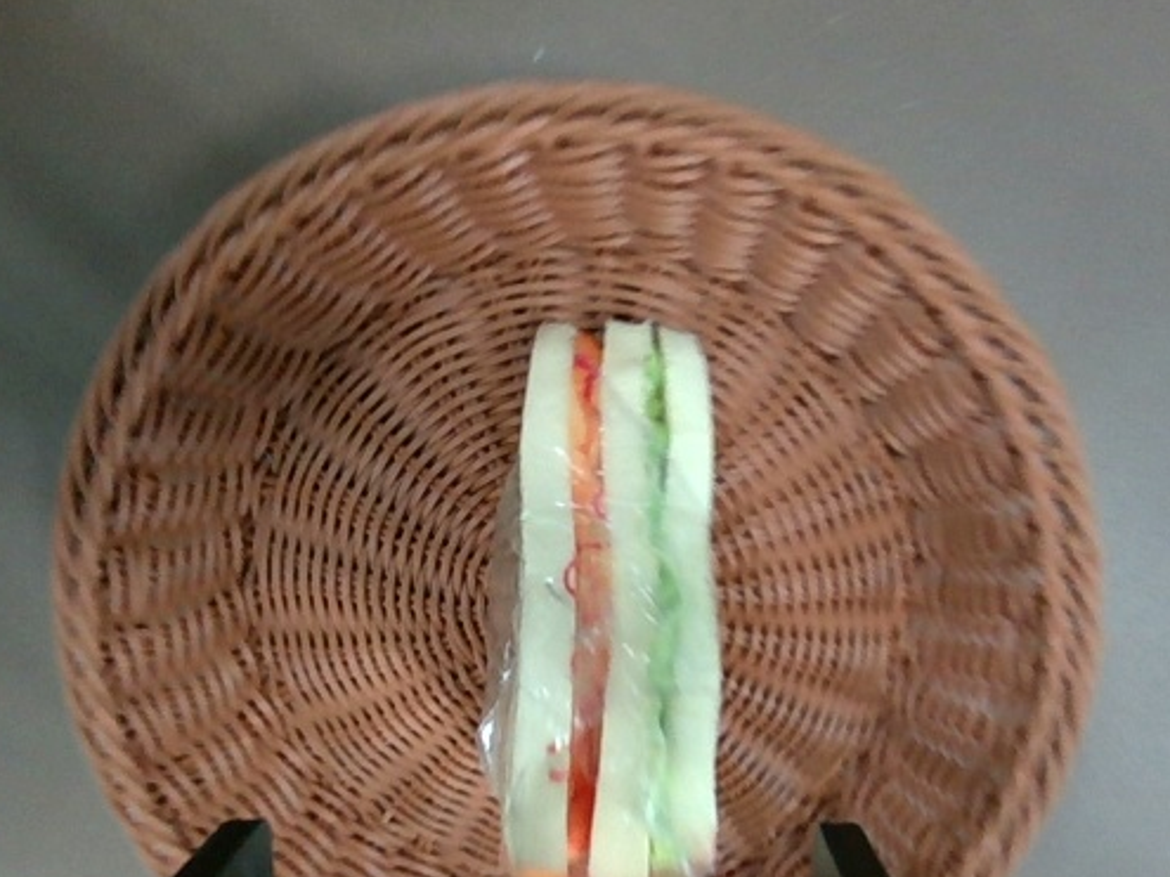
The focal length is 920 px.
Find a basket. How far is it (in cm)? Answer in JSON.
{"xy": [284, 554], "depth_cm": 29.5}
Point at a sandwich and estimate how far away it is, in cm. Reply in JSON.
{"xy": [606, 648], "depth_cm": 23.1}
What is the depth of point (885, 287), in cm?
24.7
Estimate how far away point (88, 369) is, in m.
0.295
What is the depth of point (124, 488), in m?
0.255
